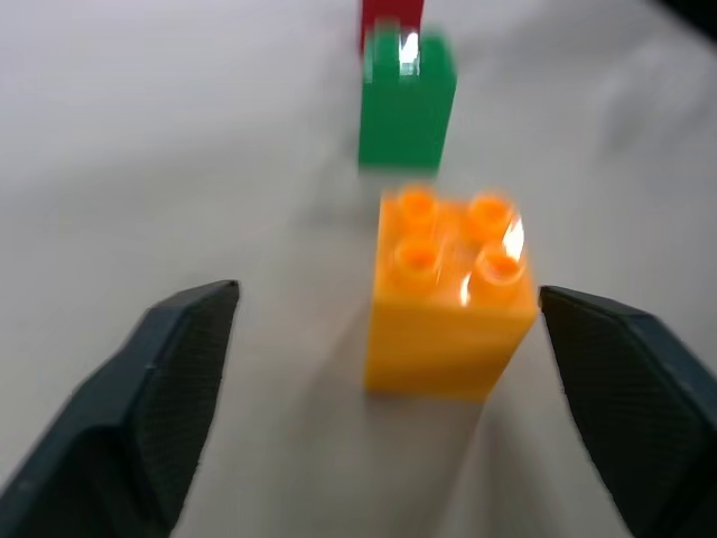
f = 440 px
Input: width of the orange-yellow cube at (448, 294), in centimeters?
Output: The orange-yellow cube at (448, 294): about 3.3 centimeters.
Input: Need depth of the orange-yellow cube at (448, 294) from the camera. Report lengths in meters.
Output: 0.090 meters from the camera.
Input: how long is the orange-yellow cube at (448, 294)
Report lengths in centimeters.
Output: It's about 4.9 centimeters long.
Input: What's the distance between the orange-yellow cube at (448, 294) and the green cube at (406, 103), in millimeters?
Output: I'd say 95 millimeters.
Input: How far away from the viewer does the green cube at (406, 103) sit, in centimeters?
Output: 15.9 centimeters from the camera.
